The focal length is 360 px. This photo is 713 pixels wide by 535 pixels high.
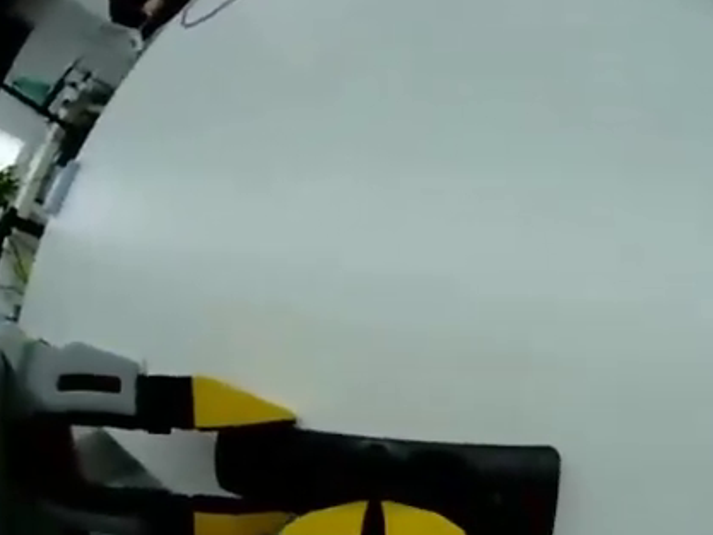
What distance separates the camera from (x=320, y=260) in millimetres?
176

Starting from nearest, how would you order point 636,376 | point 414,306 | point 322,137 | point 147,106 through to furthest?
1. point 636,376
2. point 414,306
3. point 322,137
4. point 147,106

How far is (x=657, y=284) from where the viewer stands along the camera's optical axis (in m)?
0.106

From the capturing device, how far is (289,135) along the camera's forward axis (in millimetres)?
225

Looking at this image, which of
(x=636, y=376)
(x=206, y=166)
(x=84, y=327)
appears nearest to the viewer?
(x=636, y=376)

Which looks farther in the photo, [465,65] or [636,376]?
[465,65]

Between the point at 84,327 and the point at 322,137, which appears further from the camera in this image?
the point at 84,327

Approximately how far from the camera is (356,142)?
19.5cm

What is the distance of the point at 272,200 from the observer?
0.208m

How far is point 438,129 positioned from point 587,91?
0.087 metres

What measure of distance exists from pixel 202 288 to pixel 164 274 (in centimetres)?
5.1

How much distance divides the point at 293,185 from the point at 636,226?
177mm

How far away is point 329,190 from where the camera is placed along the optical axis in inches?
7.50

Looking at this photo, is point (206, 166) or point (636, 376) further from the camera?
point (206, 166)

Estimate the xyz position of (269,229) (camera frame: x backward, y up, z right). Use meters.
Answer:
(-0.200, 0.022, -0.049)

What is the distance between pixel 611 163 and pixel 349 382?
15.5 cm

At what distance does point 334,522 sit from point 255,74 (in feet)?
1.099

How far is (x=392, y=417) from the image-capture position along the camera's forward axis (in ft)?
0.438

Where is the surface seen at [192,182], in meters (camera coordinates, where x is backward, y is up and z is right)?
(-0.262, 0.072, -0.130)

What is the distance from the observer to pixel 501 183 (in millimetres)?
149

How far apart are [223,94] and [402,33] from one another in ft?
0.576

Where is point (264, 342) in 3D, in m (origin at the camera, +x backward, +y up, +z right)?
(-0.174, -0.037, -0.046)

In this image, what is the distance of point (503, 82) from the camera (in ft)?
0.557
